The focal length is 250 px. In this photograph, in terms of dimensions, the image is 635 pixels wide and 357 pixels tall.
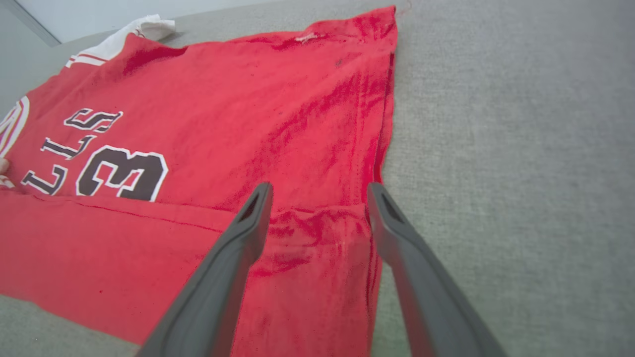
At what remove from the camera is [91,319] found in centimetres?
12.5

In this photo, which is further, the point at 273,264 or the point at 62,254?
the point at 62,254

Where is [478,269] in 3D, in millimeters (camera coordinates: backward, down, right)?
(-104, 41, 71)

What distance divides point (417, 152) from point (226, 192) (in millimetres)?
113

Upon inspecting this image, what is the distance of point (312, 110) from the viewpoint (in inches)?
6.28

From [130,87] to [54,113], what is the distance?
0.088m

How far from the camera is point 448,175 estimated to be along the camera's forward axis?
126 millimetres

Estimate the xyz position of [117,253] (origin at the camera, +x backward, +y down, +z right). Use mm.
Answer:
(-137, 45, -115)

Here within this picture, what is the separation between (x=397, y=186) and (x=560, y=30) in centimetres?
19.0

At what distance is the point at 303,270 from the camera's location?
11.5 cm

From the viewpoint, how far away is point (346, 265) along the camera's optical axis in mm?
111

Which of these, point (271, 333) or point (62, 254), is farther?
point (62, 254)

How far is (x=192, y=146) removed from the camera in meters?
0.170

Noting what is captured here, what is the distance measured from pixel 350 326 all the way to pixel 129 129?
219 millimetres

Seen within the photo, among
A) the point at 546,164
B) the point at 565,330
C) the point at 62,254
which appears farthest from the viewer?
the point at 62,254

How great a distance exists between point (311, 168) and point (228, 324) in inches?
3.58

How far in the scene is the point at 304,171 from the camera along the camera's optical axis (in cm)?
14.1

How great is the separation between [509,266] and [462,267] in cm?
2.0

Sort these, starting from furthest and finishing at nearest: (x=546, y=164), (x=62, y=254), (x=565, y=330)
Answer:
(x=62, y=254) → (x=546, y=164) → (x=565, y=330)

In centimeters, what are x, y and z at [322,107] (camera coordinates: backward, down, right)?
(-15.9, -4.5, 0.4)

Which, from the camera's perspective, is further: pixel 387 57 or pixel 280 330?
pixel 387 57

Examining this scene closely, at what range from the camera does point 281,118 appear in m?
0.162

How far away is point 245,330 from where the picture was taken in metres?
0.108
